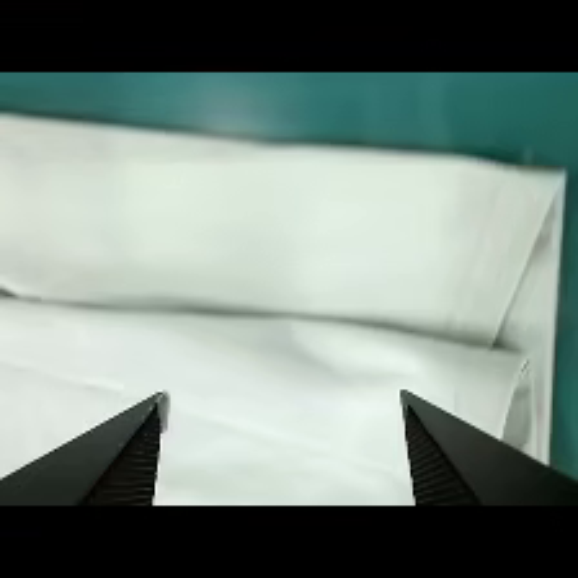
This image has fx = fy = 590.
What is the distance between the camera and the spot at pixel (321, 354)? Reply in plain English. Seen from the camera, the spot at pixel (321, 354) lies at a depth of 11.7 inches.
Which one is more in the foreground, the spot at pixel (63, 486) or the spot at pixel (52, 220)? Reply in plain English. In the comparison between the spot at pixel (63, 486) and the spot at pixel (52, 220), the closer to the camera is the spot at pixel (63, 486).
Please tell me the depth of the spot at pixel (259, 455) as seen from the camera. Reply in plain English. From the viewpoint of this photo, the spot at pixel (259, 455) is 12.6 inches away.
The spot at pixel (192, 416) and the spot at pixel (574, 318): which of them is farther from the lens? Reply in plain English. Of the spot at pixel (192, 416) and the spot at pixel (574, 318), the more distant from the viewpoint is the spot at pixel (192, 416).
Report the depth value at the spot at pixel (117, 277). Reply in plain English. The camera sees the spot at pixel (117, 277) at a depth of 12.8 inches.
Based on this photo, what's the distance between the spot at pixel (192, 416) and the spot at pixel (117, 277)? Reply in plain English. The distance of the spot at pixel (192, 416) from the spot at pixel (117, 277) is about 3.4 inches.
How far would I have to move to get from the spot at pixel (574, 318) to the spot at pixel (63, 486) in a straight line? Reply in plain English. Between the spot at pixel (574, 318) and the spot at pixel (63, 486), the distance is 9.2 inches.
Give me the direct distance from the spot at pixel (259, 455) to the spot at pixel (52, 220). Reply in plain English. A straight line from the spot at pixel (259, 455) to the spot at pixel (52, 220) would be 6.8 inches long.
